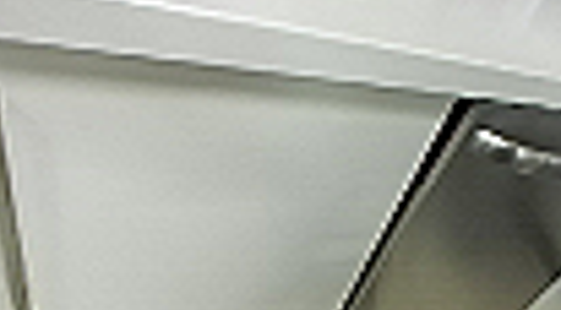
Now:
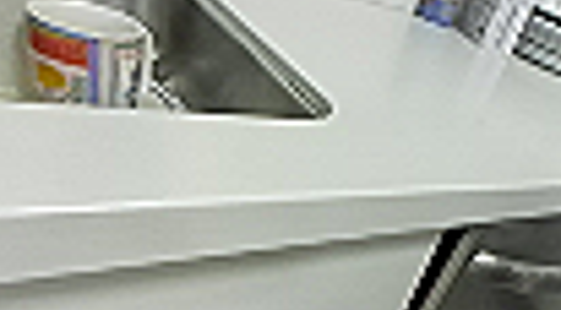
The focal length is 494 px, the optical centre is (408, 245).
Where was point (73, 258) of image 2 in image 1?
[169, 48]
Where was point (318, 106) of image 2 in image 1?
out of view
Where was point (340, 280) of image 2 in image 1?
[361, 132]
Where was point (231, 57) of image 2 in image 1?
out of view
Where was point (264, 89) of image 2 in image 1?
out of view
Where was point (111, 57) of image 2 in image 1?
out of view
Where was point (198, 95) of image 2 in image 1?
out of view
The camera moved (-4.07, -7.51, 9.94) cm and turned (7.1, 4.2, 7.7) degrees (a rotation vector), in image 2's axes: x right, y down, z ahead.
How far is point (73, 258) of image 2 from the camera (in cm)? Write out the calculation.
In image 1: (169, 48)
Lens distortion: small
With the camera's turn undone = (169, 48) rotated by (-7.1, -4.2, -7.7) degrees = (112, 145)
Parallax in y = 145 - 258 = -113 px
Pixels from centre = 145 - 245 = -100 px
Depth = (focal length × move down - pixels from centre × move ahead) / parallax = (494 × (-7.51) - (-100) × 9.94) / (-113) = (-3709.94 - (-994)) / (-113) = -2715.94 / (-113) = 24.0 cm
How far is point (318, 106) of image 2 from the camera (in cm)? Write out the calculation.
In image 1: out of view, so can't triangulate
Estimated depth ≈ 44.6 cm
